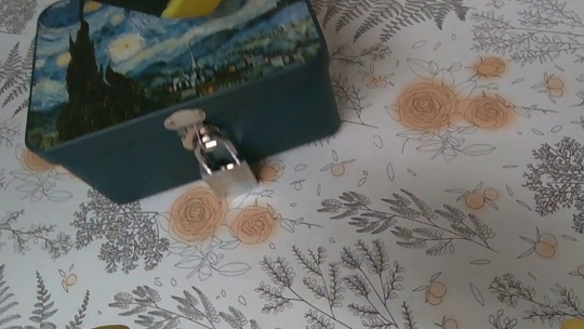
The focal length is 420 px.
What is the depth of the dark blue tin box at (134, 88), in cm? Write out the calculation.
Real size ~ 17.3 cm
Opposite edges: (26, 124), (320, 27)
Apparent size = sqrt((320 - 26)**2 + (124 - 27)**2) = 310 px
Distance = focal length * real size / apparent size = 420 * 17.3 / 310 = 23.4 cm
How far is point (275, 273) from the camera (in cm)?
25.7
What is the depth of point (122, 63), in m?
0.244
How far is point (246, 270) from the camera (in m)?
0.260
